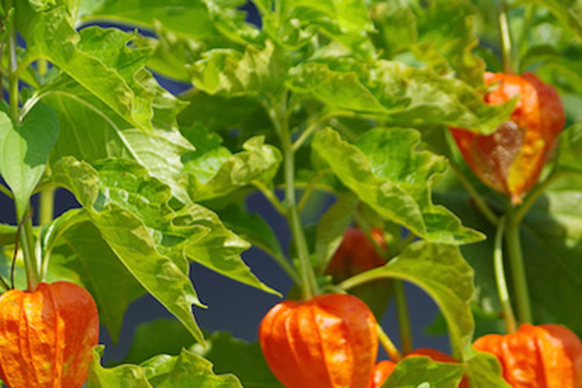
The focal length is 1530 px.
The camera depth at the green leaf at pixel column 397, row 92 is five hundred fifty-nine millimetres.
From the look of it, the surface at column 165, row 53 is five hundred ninety-eight millimetres from the camera.
A straight line from the green leaf at pixel column 397, row 92 to the surface at column 487, row 88 would be sixty-one millimetres long.
